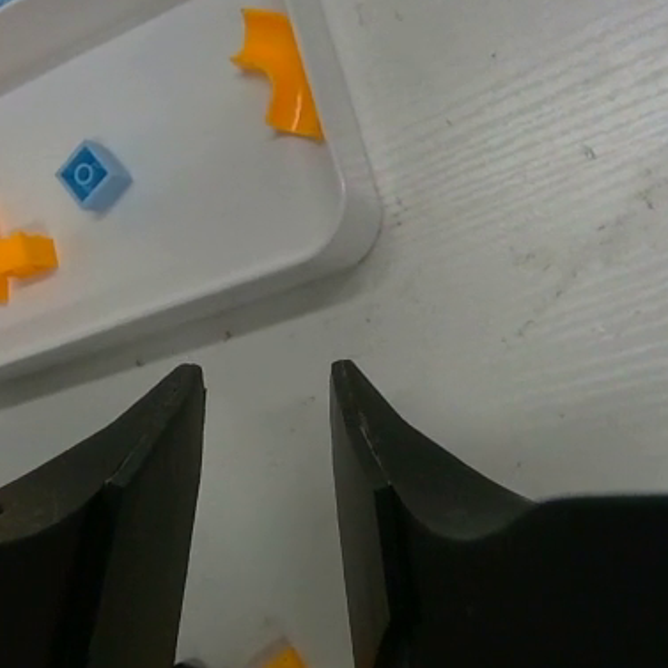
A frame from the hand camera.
**Is pulling the curved orange lego at column 270, row 52 to the left in the photo a way to move it away from the small light blue lego at column 93, row 174?**
no

**If the small light blue lego at column 93, row 174 were moved halfway toward the curved orange lego at column 270, row 52, would it then be left of the curved orange lego at column 270, row 52 in the camera's view?**
yes

